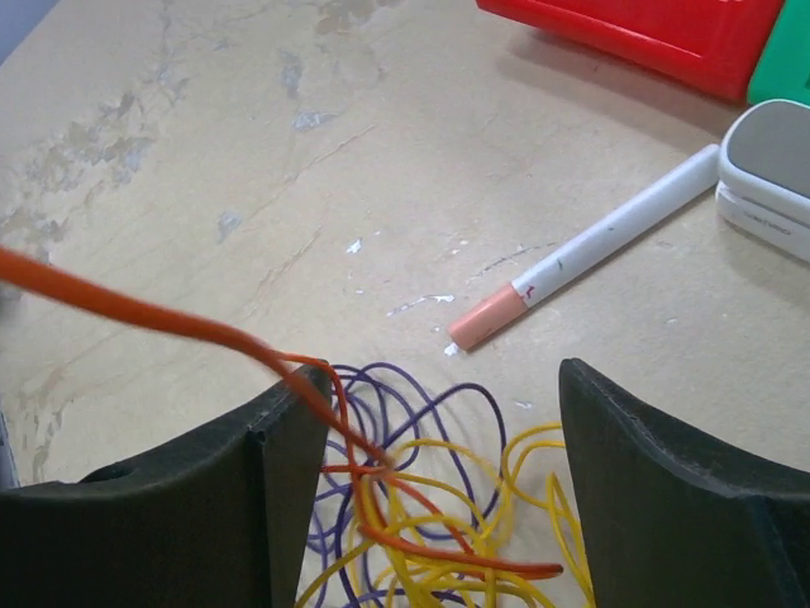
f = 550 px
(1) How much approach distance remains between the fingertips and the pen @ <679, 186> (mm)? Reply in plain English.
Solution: I'd say 73 mm.
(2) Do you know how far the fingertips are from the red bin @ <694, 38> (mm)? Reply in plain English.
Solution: Estimated at 136 mm.
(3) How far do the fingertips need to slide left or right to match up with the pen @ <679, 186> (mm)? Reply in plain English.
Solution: About 82 mm to the right.
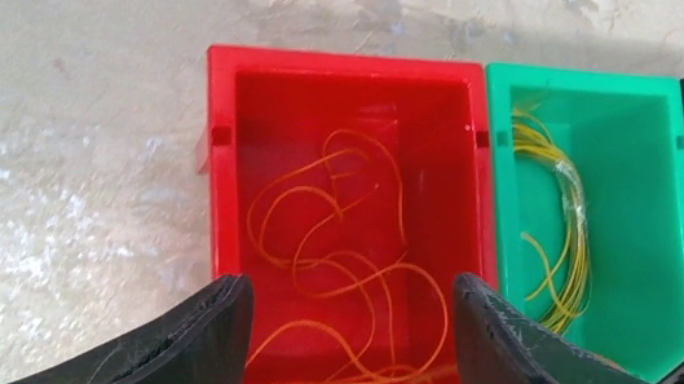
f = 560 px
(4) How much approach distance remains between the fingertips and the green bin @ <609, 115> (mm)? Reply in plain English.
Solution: I'd say 168 mm.
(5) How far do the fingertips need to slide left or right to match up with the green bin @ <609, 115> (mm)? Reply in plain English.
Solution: About 141 mm to the right.
